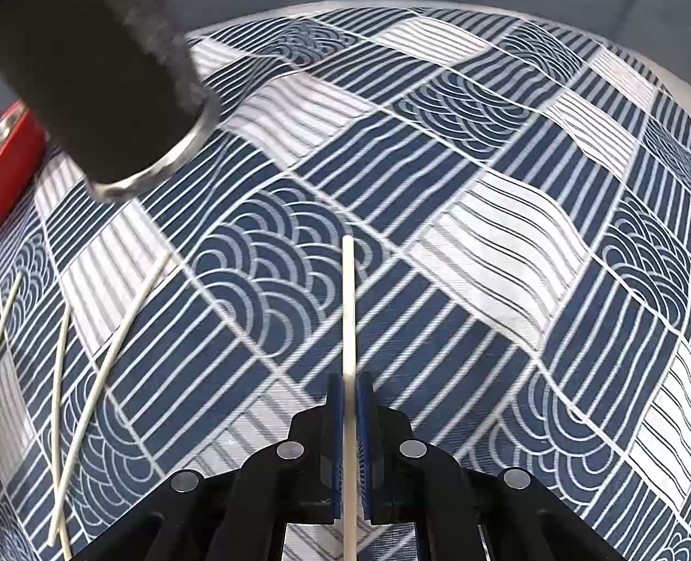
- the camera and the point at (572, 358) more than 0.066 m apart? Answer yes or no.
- yes
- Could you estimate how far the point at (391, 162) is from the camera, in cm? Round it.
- 17 cm
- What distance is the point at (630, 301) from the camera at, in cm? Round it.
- 13 cm
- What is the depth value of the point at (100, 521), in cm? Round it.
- 11 cm
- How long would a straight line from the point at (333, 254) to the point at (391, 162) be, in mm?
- 62 mm
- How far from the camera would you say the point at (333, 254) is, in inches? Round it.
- 6 in
